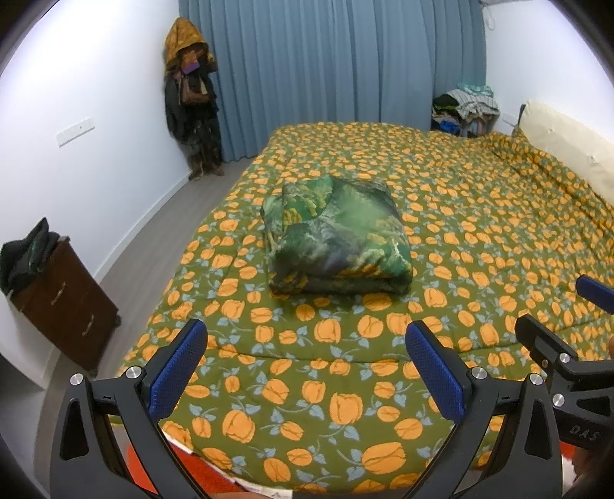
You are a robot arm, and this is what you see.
Prompt: What's the depth to the point at [226, 387]? Give it in centimeters. Round it. Tell me briefly.
Response: The camera depth at the point at [226, 387] is 28 centimetres.

Prompt: What's the straight distance from the bed near [480, 215] over to the green printed garment near [338, 238]? Give it in centimeters. Round it. Answer in a sentence.
Response: The distance separating the bed near [480, 215] and the green printed garment near [338, 238] is roughly 54 centimetres.

Prompt: Of the green printed garment near [338, 238] and the bed near [480, 215], which sits deeper in the scene? Answer in a sentence.
Response: Of the green printed garment near [338, 238] and the bed near [480, 215], the more remote from the camera is the bed.

Prompt: Less than 200 centimetres between the lens and the point at [288, 149]?
Response: yep

Prompt: Need depth of the point at [442, 287] from the camera. Give it in centimeters. Round it. Answer in a sentence.
Response: Looking through the camera, the point at [442, 287] is about 39 centimetres away.

Prompt: Depth estimate for the point at [502, 229], please. Give it in centimeters. Round it. Tell me briefly.
Response: The point at [502, 229] sits 52 centimetres from the camera.

